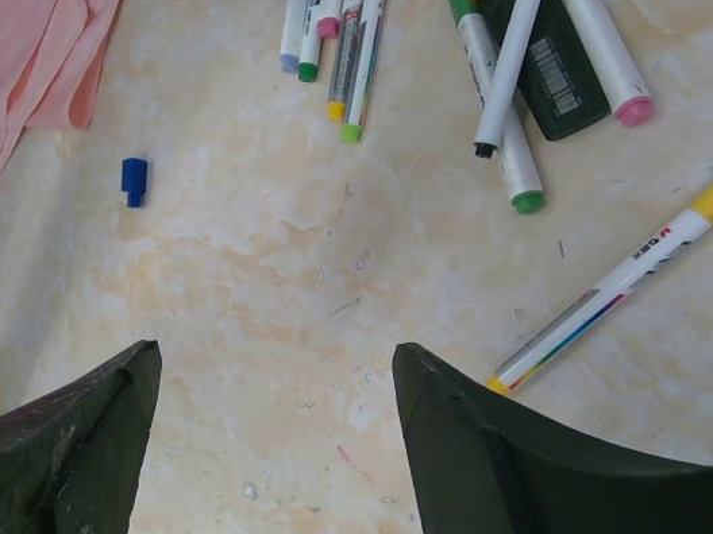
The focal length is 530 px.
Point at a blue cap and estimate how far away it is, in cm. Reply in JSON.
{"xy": [134, 175], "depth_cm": 36.1}
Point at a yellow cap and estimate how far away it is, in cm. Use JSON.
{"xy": [335, 108], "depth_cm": 27.3}
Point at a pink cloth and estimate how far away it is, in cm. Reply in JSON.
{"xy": [43, 6], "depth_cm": 45.9}
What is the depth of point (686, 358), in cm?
18.9
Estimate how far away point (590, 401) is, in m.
0.206
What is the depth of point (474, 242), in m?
0.236
